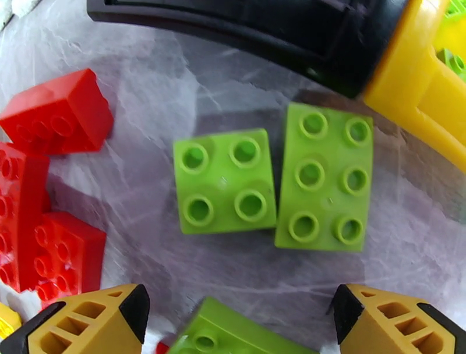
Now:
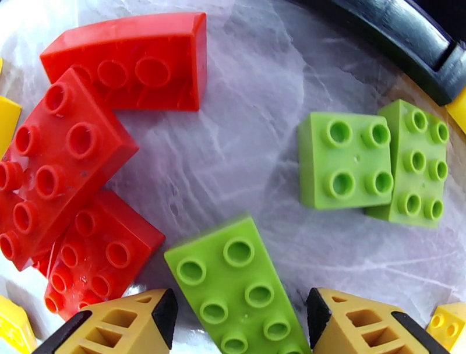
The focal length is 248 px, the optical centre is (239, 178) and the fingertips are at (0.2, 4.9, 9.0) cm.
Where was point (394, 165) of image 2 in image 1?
[280, 182]
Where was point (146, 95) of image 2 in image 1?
[68, 142]
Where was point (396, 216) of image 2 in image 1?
[286, 240]
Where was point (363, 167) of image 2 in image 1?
[228, 190]
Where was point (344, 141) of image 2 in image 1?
[201, 165]
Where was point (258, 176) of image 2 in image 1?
[155, 201]
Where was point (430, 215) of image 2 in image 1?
[339, 237]
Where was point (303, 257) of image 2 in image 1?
[206, 277]
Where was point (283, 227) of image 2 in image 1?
[182, 248]
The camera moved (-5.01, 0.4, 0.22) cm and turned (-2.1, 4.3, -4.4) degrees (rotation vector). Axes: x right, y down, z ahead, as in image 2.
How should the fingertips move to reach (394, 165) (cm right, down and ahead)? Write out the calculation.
In image 1: (280, 182)
Lens distortion: too large to triangulate
Depth ≈ 7.7 cm
Right of the camera ≈ 5.8 cm
Down from the camera ≈ -0.5 cm
Offset = (right, down, depth) - fingertips = (5.8, -0.5, 7.7) - (0.2, 4.9, 9.0) = (5.6, -5.4, -1.3) cm
Would closing now pinch that exact spot? no
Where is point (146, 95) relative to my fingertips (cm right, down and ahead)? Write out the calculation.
In image 1: (68, 142)
Lens distortion: too large to triangulate
Depth ≈ 7.8 cm
Right of the camera ≈ -3.2 cm
Down from the camera ≈ -2.9 cm
Offset = (right, down, depth) - fingertips = (-3.2, -2.9, 7.8) - (0.2, 4.9, 9.0) = (-3.4, -7.8, -1.2) cm
Would closing now pinch that exact spot? no
